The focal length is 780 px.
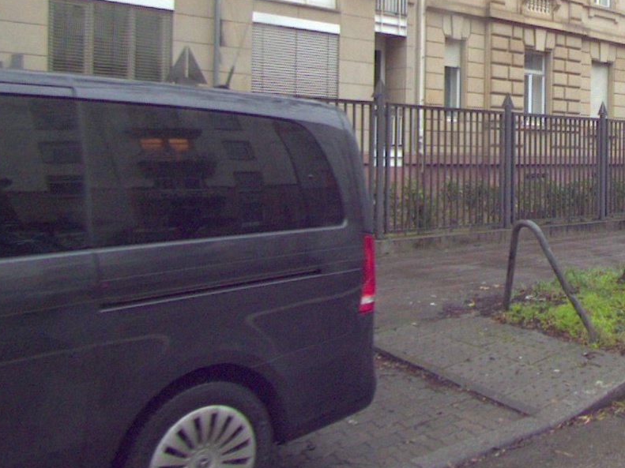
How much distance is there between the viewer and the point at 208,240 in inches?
130

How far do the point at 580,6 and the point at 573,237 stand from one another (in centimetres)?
1164

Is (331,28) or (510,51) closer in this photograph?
(331,28)

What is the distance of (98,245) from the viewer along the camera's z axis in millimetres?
3031

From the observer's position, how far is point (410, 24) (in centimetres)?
1785

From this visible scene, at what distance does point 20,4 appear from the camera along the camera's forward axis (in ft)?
43.6

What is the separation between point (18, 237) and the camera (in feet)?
9.77

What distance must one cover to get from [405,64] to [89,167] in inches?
612

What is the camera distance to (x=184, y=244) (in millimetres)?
3252

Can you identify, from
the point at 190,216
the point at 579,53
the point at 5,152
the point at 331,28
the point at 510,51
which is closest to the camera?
the point at 5,152

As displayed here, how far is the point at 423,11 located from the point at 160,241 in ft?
53.0

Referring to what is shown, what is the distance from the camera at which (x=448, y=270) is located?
8.93 meters

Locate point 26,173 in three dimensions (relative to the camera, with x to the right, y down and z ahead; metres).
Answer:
(-0.98, -0.21, 2.97)

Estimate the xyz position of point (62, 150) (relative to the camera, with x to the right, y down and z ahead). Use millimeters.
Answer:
(-890, -299, 3036)

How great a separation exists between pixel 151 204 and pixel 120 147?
24cm

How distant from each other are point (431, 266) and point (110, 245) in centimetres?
646

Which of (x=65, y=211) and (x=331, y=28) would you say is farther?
(x=331, y=28)

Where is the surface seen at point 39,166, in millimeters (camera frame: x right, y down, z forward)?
(-943, -236, 2974)

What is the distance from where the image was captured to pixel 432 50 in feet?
60.2

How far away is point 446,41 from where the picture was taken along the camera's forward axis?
18788mm

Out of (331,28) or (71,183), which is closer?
(71,183)

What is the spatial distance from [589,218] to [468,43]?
296 inches

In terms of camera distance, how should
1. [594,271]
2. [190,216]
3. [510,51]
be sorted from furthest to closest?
[510,51], [594,271], [190,216]
